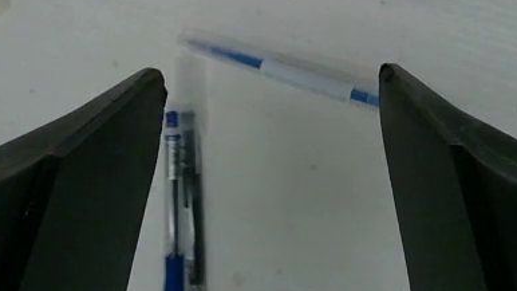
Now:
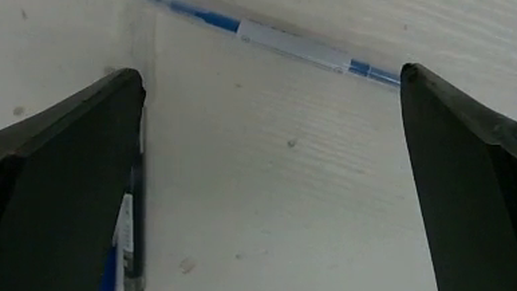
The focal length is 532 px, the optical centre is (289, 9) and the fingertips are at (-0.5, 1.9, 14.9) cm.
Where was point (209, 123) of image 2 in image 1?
[248, 149]
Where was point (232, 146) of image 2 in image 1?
[267, 169]
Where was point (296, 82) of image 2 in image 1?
[312, 111]
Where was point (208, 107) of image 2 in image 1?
[245, 135]
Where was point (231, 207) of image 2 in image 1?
[270, 225]
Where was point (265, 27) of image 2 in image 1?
[284, 64]
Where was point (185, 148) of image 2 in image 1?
[231, 171]
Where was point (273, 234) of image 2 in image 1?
[306, 251]
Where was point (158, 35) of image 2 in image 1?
[207, 77]
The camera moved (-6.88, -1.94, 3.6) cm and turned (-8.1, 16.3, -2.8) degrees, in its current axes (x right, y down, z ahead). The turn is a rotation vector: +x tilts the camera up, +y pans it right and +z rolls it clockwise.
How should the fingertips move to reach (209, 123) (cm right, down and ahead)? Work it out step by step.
Match in image 1: (248, 149)
Lens distortion: small
With the camera's turn undone = (248, 149) rotated by (8.1, -16.3, 2.8) degrees = (86, 71)
Disparity in x = 86 − 209 = -123 px
Pixels from centre = 86 − 289 = -203 px
Depth = (focal length × move right − pixels from centre × move ahead) / disparity = (532 × (-6.88) − (-203) × 3.6) / (-123) = (-3660.16 − (-730.8)) / (-123) = -2929.36 / (-123) = 23.8 cm
Right of the camera = (x − centre x) × depth / focal length = (209 − 289) × 23.8 / 532 = -3.6 cm
Down from the camera = (y − centre y) × depth / focal length = (123 − 9) × 23.8 / 532 = 5.1 cm
From the fingertips = (right, down, depth) − fingertips = (-3.6, 5.1, 23.8) − (-0.5, 1.9, 14.9) = (-3.1, 3.2, 8.9) cm
Between the fingers? no
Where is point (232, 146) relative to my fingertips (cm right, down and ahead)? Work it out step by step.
Match in image 1: (267, 169)
Lens distortion: small
With the camera's turn undone = (267, 169) rotated by (8.1, -16.3, 2.8) degrees = (106, 91)
Disparity in x = 106 − 232 = -126 px
Pixels from centre = 106 − 289 = -183 px
Depth = (focal length × move right − pixels from centre × move ahead) / disparity = (532 × (-6.88) − (-183) × 3.6) / (-126) = (-3660.16 − (-658.8)) / (-126) = -3001.36 / (-126) = 23.8 cm
Right of the camera = (x − centre x) × depth / focal length = (232 − 289) × 23.8 / 532 = -2.6 cm
Down from the camera = (y − centre y) × depth / focal length = (146 − 9) × 23.8 / 532 = 6.1 cm
From the fingertips = (right, down, depth) − fingertips = (-2.6, 6.1, 23.8) − (-0.5, 1.9, 14.9) = (-2.1, 4.2, 8.9) cm
Between the fingers? no
